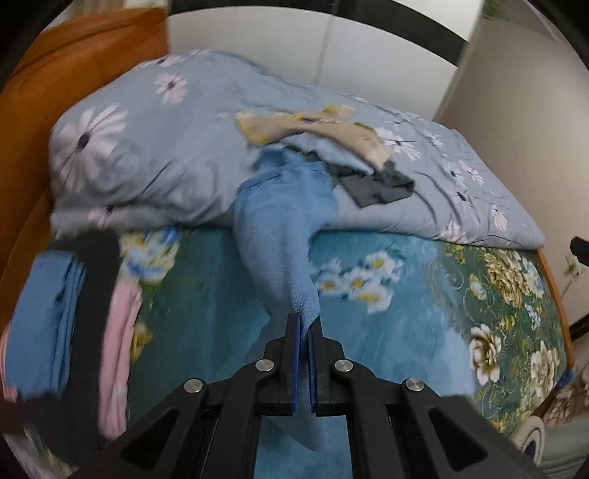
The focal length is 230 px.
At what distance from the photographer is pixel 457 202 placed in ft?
2.079

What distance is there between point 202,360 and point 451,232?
26.79 inches

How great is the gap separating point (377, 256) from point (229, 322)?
352 millimetres

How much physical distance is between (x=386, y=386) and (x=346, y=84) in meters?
1.705

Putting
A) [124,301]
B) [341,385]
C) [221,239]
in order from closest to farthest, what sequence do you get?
[341,385] → [124,301] → [221,239]

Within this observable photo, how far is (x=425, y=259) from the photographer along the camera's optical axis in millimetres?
528

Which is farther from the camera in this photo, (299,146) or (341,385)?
(299,146)

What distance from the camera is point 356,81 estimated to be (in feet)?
4.182

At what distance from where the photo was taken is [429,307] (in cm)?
44.7

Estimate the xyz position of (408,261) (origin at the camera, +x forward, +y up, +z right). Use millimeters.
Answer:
(513, -51, 279)

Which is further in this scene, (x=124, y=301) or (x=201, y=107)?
(x=201, y=107)

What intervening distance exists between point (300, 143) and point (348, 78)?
1162 mm

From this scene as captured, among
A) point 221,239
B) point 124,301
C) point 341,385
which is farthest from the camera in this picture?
point 221,239

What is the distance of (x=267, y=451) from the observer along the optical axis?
24.6cm

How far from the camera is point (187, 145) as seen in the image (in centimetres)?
51.1

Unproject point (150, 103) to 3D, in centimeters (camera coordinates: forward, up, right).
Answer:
(46.2, 38.5, -39.6)

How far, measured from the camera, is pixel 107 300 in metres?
0.282

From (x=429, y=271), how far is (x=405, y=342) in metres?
0.209

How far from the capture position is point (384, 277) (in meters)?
0.475

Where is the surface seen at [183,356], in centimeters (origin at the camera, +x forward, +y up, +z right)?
(31.9, -19.3, -18.9)

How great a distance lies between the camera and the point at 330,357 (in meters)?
0.081

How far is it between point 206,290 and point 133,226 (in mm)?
243

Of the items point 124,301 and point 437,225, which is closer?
point 124,301
